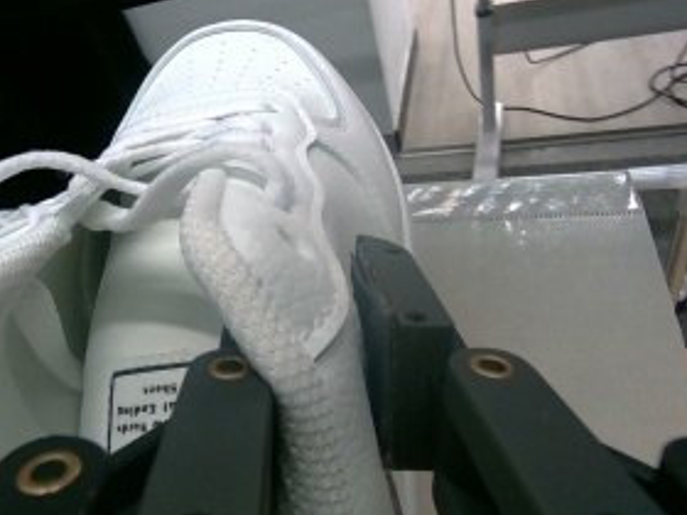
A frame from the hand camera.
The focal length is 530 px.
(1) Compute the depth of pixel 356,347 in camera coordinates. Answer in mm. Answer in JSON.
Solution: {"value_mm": 87}
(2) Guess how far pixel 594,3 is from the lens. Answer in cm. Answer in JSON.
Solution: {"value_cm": 144.0}
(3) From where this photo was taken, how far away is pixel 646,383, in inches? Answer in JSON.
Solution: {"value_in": 8.3}
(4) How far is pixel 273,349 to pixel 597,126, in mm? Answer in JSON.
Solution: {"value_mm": 1798}
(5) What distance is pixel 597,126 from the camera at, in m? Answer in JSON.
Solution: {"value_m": 1.656}
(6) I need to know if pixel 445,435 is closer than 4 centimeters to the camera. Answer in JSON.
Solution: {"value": false}
